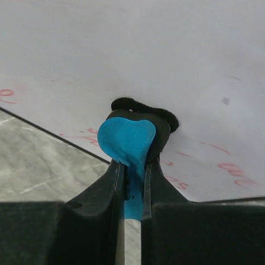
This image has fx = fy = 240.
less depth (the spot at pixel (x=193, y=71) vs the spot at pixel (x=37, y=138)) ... spot at pixel (x=193, y=71)
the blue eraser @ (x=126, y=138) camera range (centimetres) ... 12.0
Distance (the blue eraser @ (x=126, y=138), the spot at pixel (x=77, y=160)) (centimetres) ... 14.9
